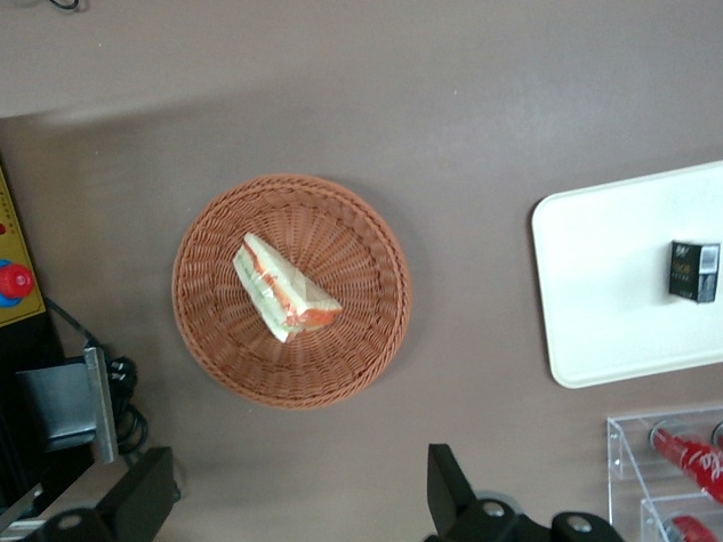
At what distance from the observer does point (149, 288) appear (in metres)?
0.601

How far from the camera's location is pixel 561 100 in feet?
1.803

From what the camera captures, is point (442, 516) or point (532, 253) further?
point (532, 253)

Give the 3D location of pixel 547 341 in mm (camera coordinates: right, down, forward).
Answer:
(253, 96, 597)

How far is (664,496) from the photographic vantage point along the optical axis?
63.0cm

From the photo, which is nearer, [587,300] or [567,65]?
[567,65]

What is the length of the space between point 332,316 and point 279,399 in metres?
0.135

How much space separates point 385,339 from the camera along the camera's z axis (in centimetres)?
55.7

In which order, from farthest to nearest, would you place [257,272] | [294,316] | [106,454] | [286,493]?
1. [286,493]
2. [106,454]
3. [257,272]
4. [294,316]

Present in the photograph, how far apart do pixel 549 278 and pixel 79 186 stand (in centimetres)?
63.1

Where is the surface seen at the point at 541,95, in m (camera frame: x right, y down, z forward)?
(0.224, -0.219, 0.549)

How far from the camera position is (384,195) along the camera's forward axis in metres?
0.574

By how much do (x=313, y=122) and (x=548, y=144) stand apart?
0.298 meters

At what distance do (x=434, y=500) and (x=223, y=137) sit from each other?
1.733 feet

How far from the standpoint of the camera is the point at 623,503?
25.11 inches

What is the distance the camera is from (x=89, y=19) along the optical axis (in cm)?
54.8

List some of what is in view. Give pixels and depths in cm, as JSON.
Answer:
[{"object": "sandwich", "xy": [283, 289], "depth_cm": 48.9}, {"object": "basket", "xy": [372, 339], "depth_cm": 57.5}]

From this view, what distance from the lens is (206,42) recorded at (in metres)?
0.549
